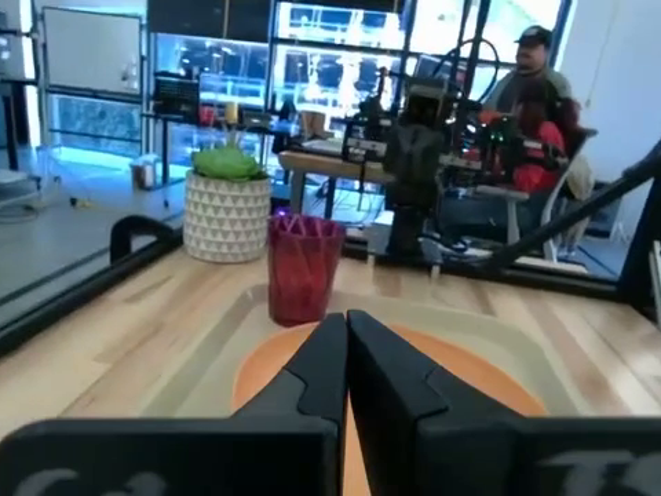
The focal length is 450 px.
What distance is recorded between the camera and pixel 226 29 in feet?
13.33

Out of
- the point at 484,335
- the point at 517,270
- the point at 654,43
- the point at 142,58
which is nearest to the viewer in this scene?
the point at 484,335

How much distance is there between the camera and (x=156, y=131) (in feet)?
14.32

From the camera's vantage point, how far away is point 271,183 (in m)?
0.69

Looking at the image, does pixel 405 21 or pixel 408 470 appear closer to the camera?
pixel 408 470

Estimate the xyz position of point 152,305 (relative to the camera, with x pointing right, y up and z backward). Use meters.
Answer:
(-0.209, -0.067, -0.509)

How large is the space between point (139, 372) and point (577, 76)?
170.31 inches

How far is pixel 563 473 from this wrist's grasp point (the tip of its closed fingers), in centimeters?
7.4

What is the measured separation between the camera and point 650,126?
3.80 meters

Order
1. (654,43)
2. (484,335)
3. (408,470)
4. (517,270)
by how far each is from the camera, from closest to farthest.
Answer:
(408,470)
(484,335)
(517,270)
(654,43)

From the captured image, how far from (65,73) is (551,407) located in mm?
5135

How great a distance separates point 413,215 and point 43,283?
7.627ft

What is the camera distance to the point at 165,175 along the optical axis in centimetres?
426.6

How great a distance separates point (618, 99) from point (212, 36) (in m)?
3.55

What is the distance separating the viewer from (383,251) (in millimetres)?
768

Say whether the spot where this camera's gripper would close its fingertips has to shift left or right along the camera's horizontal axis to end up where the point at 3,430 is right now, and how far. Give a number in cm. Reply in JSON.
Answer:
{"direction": "left", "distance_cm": 23.8}

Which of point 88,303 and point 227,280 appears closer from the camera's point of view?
point 88,303

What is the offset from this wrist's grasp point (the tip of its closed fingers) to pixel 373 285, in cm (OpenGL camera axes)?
(5.9, -3.5, -54.8)

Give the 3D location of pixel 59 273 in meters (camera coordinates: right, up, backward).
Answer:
(-1.554, -0.146, -2.453)

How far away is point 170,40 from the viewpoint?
4.15m

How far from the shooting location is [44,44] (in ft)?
13.41

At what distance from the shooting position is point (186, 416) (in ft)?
1.11

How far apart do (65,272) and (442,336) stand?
2559 millimetres

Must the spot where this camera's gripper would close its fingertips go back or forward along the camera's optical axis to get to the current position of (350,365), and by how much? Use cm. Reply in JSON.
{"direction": "back", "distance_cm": 2.2}

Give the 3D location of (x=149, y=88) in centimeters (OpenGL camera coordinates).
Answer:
(-177.5, 155.5, -426.1)

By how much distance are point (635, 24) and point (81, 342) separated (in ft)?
14.98
